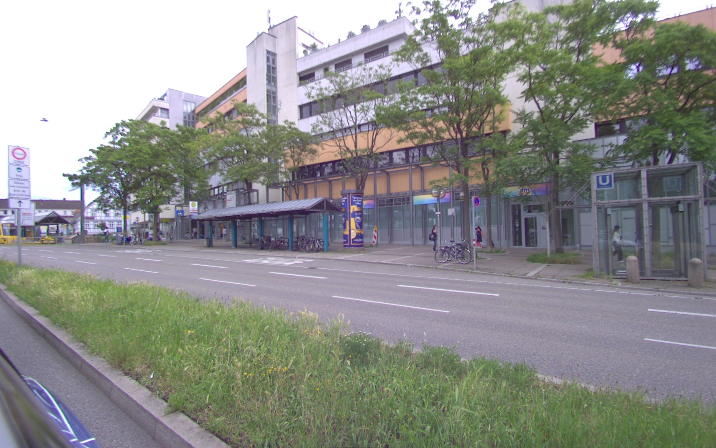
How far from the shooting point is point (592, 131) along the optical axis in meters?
26.9

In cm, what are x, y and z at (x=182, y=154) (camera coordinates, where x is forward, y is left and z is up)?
(3826, 1743, 686)

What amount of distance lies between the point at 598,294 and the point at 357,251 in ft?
53.6

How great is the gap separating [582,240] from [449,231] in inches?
368

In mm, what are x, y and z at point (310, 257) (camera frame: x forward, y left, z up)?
(23185, 2605, -2071)

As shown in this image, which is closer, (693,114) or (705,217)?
(705,217)

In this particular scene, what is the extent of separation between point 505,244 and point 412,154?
13.7 m

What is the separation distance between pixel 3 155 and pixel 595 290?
18482mm

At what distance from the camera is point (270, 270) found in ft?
53.7

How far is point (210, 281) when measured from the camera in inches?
469

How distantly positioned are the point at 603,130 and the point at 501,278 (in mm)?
24104

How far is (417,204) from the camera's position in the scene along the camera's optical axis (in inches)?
1159

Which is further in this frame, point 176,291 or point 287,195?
point 287,195

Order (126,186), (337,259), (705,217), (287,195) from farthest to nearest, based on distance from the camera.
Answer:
(126,186) → (287,195) → (337,259) → (705,217)

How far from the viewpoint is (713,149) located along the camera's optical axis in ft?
40.5

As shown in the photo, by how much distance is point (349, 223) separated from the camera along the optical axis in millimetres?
25155

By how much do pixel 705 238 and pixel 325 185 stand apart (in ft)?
99.4

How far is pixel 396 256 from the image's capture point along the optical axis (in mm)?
22125

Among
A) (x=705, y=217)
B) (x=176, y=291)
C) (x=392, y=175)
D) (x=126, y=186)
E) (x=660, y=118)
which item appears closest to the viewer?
(x=176, y=291)

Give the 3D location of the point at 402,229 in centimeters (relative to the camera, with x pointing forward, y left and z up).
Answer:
(3285, -443, -58)

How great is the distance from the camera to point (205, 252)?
2937 cm

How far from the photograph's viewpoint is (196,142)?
40.9m

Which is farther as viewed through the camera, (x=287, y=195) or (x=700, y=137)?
(x=287, y=195)
